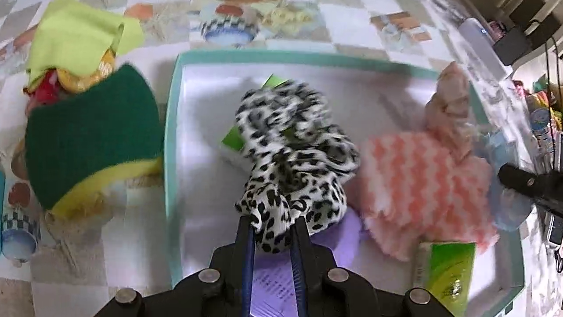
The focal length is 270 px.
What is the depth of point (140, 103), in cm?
15.0
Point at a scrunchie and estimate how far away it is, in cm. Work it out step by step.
Location: (303, 157)
Edge pixels: (251, 90), (322, 229)
Span in the image = √((322 - 251)² + (229 - 90)²) = 156 px
Real span ≈ 8.2 cm
Depth = focal length · real span / span in the image = 270 · 8.2 / 156 = 14.2 cm
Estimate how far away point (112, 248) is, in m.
0.142
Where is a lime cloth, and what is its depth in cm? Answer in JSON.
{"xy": [73, 36], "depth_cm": 15.3}
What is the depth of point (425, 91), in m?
0.243
